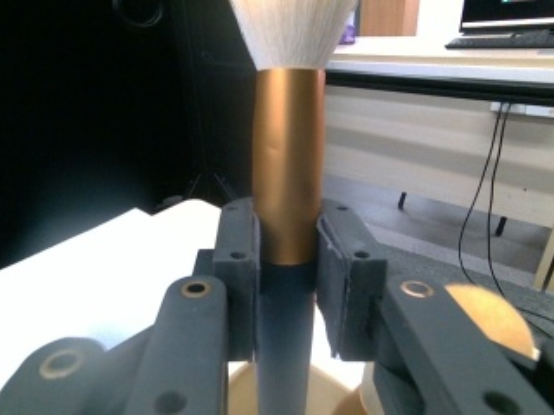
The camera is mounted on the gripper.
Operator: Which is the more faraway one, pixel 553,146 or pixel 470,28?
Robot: pixel 470,28
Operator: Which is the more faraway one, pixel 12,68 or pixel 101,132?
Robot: pixel 101,132
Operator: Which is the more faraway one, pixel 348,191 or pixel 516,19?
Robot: pixel 348,191
